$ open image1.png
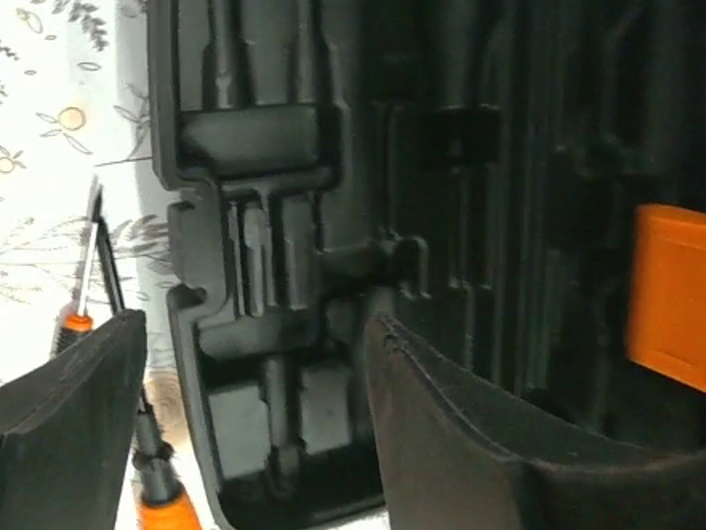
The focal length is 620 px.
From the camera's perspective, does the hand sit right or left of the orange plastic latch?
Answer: left
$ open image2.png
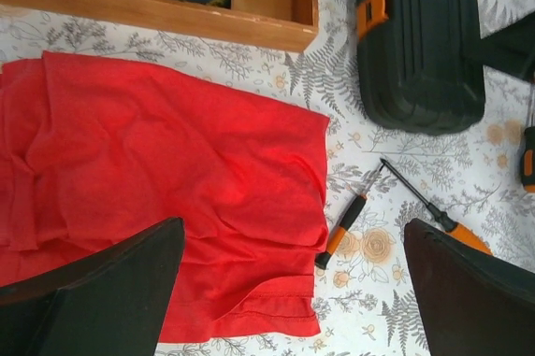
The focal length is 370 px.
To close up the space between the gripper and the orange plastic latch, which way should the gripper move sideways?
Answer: right
